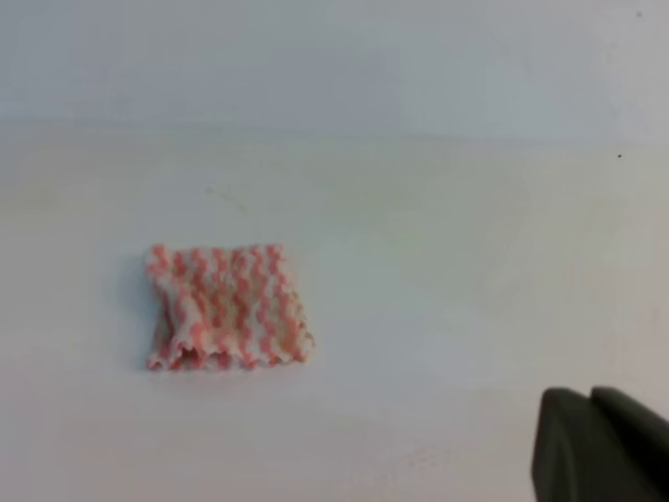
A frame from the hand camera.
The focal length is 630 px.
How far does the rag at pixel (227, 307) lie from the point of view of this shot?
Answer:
40.2 cm.
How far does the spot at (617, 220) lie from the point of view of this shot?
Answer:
52.0 cm.
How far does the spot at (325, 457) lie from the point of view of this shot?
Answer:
32.6 cm.
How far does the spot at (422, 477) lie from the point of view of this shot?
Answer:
32.2 cm.
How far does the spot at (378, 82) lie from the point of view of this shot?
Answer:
58.0 cm.
